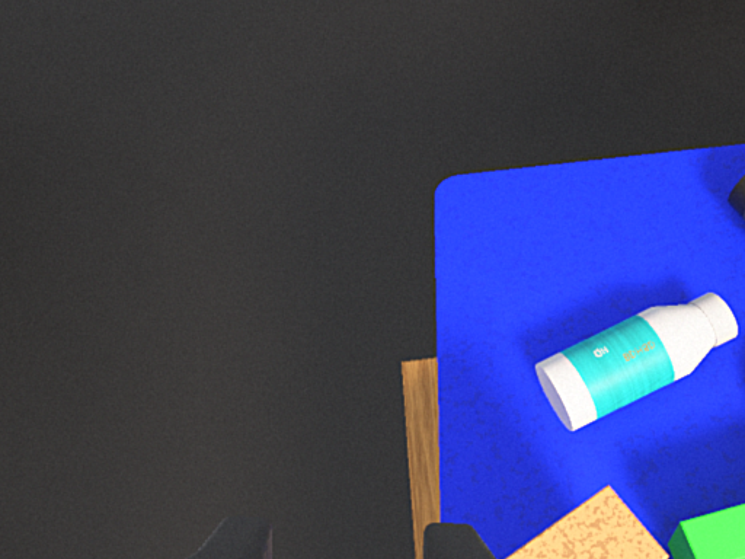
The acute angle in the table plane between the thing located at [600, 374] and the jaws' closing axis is 25°.
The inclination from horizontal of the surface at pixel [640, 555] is 0°.
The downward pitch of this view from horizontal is 59°.
